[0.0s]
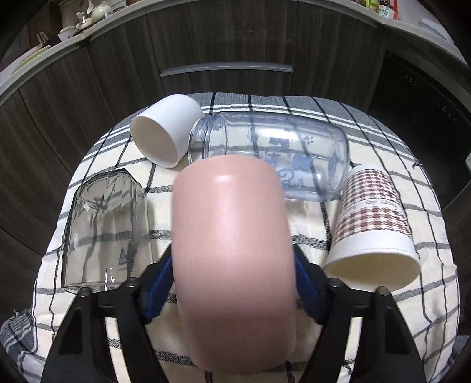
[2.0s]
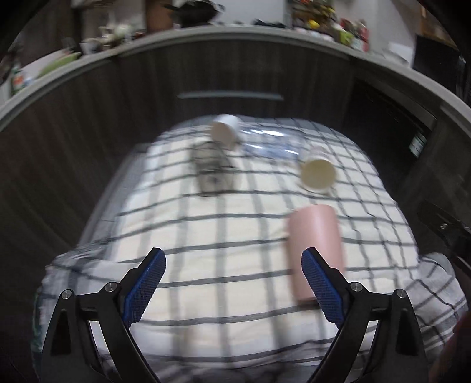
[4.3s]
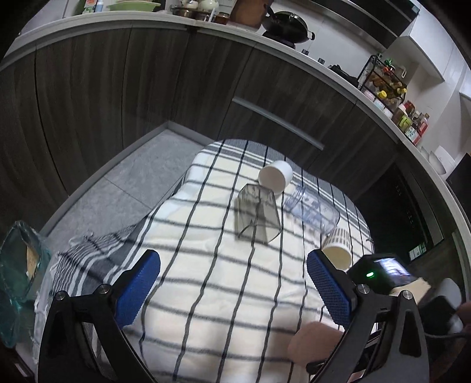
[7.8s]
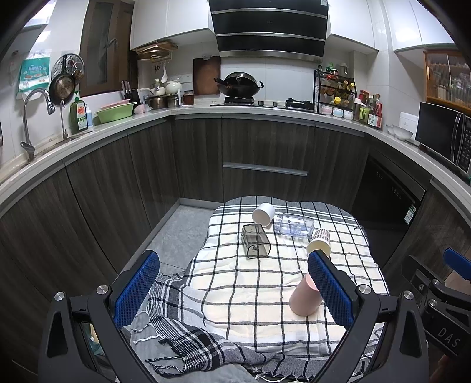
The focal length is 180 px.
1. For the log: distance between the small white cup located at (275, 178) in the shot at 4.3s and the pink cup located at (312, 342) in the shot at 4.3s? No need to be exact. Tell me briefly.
Straight line: 32 cm.
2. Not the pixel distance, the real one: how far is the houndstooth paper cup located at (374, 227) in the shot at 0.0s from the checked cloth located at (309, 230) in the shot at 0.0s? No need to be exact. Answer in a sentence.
They're about 7 cm apart.
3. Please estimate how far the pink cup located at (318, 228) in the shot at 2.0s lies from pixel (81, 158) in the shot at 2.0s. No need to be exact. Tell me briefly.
About 96 cm.
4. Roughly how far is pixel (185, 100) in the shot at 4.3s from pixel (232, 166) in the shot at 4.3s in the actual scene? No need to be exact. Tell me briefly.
Around 85 cm, point to point.
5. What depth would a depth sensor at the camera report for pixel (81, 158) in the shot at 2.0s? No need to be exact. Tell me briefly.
62 cm or so.
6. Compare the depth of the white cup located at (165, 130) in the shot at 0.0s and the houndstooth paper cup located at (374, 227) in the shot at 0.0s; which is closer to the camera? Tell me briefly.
Going with the houndstooth paper cup.
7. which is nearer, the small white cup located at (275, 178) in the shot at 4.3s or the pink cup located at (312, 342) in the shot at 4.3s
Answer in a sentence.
The nearer one is the pink cup.
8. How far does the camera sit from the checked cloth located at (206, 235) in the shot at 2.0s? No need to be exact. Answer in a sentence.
It's 26 cm away.
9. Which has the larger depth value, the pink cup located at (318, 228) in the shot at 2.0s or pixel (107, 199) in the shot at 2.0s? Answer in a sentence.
Pixel (107, 199) in the shot at 2.0s is more distant.
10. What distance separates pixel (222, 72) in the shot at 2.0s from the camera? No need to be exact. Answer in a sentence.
The camera is 79 cm from pixel (222, 72) in the shot at 2.0s.
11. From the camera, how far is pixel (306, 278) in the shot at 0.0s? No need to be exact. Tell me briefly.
8 cm.
